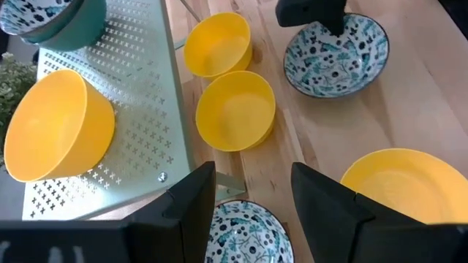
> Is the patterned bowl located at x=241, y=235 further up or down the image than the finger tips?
Down.
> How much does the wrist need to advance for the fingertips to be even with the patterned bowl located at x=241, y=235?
Approx. 15.1 cm.
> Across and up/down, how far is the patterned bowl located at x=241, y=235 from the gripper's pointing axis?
0.3 cm to the left; 17.8 cm down.
